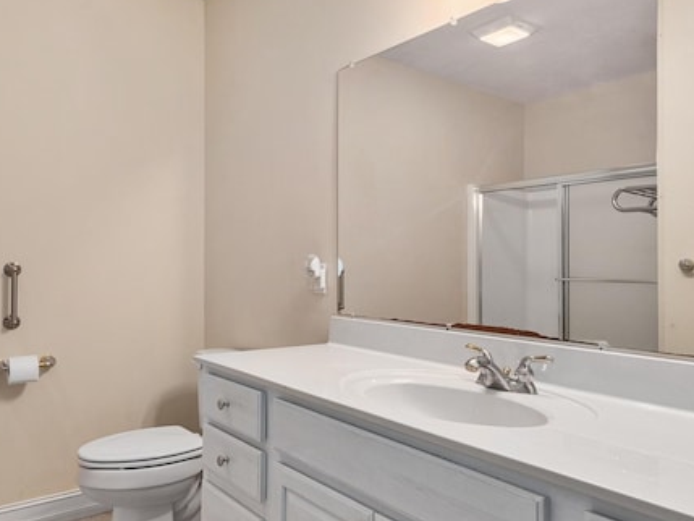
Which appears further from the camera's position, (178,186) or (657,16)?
(178,186)

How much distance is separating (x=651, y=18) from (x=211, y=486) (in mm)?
1563

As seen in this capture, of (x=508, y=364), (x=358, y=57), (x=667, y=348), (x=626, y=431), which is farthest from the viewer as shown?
(x=358, y=57)

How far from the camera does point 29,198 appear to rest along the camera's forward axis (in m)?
2.28

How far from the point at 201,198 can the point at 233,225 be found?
0.34 m

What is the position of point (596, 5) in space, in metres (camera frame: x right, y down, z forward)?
(0.57, -0.58, 1.35)

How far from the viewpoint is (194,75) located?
9.14 feet

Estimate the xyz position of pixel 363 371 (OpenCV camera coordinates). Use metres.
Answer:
(0.04, 0.30, 1.48)

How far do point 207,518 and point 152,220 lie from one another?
1.53 meters

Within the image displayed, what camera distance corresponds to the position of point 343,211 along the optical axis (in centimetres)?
200

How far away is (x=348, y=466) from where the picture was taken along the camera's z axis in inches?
42.9

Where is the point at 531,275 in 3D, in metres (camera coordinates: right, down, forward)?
(0.47, 0.04, 1.45)

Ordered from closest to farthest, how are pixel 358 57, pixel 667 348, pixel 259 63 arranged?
pixel 667 348
pixel 358 57
pixel 259 63

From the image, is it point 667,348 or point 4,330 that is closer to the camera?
point 667,348

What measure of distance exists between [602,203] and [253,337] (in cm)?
155

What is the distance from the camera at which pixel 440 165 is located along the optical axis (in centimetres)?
169

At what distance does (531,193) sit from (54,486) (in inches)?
89.2

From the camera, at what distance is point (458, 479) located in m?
0.88

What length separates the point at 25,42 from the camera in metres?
2.30

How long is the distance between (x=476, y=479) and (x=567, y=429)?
0.20 m

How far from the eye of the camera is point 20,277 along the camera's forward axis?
7.35ft

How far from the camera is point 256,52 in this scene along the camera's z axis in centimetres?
244

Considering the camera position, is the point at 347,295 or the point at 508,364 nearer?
the point at 508,364
